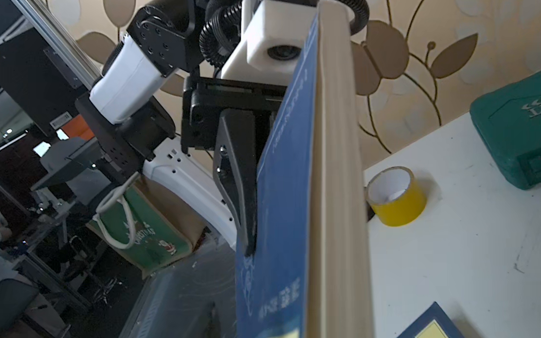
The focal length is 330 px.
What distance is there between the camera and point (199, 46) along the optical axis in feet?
1.000

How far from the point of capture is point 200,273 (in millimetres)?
877

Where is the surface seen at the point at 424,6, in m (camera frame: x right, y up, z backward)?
(0.322, 0.318, -0.654)

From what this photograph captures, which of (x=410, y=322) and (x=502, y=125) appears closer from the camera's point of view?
(x=410, y=322)

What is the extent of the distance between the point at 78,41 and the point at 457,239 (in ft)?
2.835

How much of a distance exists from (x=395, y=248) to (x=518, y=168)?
0.674ft

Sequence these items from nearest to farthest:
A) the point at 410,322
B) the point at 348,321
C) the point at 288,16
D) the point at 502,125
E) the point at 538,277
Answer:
the point at 348,321, the point at 288,16, the point at 538,277, the point at 410,322, the point at 502,125

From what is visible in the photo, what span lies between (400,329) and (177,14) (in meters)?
0.445

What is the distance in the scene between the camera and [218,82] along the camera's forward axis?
234 millimetres

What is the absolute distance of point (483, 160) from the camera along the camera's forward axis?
559 mm

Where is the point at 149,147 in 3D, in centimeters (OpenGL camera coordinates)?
(-18.3, 3.2, -49.1)

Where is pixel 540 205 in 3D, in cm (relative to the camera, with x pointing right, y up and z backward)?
(35.9, -4.4, -44.3)

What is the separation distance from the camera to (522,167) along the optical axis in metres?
0.459

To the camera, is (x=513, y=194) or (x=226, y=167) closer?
(x=226, y=167)

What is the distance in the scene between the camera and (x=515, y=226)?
1.459ft

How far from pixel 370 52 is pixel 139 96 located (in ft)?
1.680

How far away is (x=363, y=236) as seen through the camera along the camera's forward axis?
3.05 inches

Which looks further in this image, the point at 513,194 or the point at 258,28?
the point at 513,194

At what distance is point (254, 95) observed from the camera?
0.233 metres

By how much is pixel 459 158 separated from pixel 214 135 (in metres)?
0.521

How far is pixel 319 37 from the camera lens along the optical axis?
98mm

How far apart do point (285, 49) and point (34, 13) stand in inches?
31.78

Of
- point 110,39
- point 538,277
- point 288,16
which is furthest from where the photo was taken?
point 110,39
